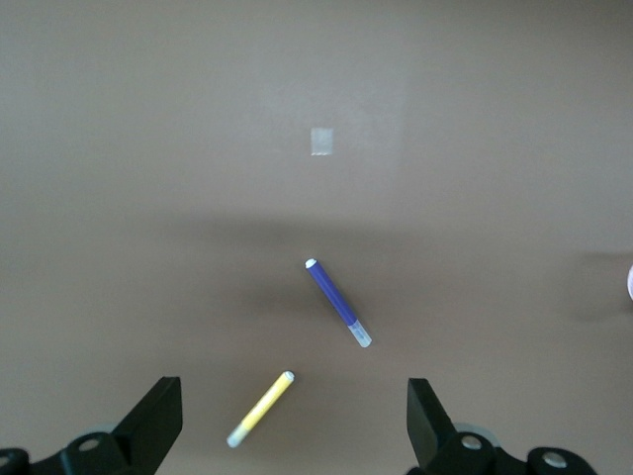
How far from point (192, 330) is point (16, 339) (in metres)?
0.229

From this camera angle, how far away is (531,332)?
0.492 m

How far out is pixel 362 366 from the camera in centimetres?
50.1

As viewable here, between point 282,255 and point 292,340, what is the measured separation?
11.3cm

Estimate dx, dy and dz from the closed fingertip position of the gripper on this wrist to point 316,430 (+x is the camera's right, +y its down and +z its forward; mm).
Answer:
(7, 196, 356)

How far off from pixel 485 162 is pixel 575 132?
10.8 cm

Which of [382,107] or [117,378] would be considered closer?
[382,107]

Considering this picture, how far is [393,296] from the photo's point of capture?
48.1 centimetres

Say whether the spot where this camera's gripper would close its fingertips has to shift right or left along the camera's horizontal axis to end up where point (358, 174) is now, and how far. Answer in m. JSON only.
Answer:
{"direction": "right", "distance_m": 0.056}

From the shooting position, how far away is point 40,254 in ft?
1.533

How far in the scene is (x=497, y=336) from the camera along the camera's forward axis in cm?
49.3

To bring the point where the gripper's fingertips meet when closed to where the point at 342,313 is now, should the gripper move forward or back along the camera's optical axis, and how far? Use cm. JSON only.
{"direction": "forward", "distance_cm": 31.2}

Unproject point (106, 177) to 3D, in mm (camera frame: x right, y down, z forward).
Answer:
(-251, -76, 449)

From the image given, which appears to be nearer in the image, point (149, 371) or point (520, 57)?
point (520, 57)

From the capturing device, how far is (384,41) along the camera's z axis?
1.380 feet

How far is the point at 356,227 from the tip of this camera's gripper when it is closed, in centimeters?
31.4

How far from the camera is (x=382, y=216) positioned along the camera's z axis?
0.460 m

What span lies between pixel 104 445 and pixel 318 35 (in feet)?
1.404

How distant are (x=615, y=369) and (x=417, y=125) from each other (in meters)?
0.417

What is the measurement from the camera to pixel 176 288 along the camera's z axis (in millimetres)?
478

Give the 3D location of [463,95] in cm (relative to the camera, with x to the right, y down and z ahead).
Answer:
(16.3, -16.6, 43.2)

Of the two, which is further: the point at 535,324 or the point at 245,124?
the point at 535,324

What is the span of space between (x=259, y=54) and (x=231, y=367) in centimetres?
38.3

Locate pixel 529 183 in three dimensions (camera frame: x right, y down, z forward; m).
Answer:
(0.250, -0.069, 0.453)

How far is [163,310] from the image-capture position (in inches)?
19.03
